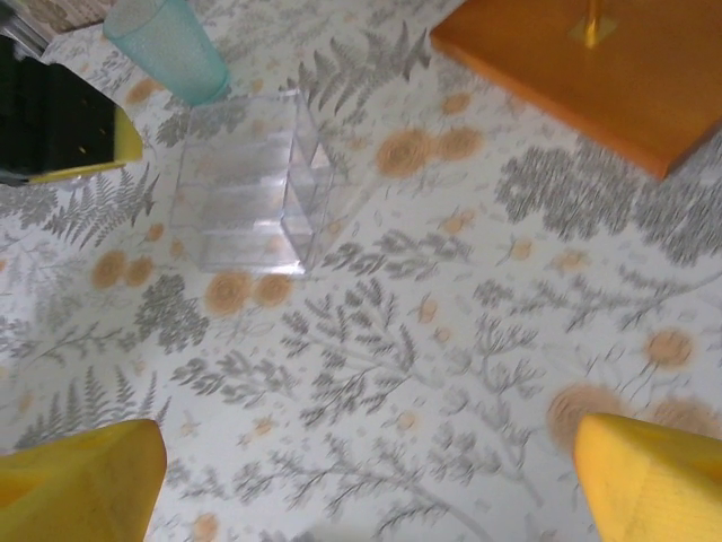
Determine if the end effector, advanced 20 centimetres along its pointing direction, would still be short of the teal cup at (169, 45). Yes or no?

Yes.

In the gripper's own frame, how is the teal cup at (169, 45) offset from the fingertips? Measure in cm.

17.1 centimetres to the left, 8.9 centimetres up, 36.8 centimetres forward.

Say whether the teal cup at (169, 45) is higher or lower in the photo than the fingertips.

Higher.

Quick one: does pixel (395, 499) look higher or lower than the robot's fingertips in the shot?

Lower.

